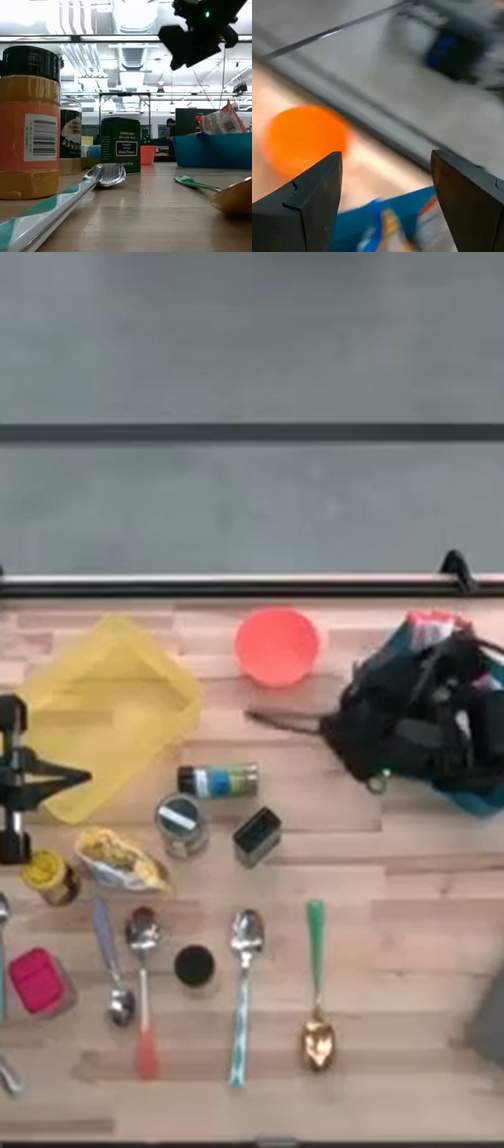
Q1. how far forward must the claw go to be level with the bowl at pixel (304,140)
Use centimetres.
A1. 24 cm

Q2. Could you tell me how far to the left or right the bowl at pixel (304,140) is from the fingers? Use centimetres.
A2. left 12 cm

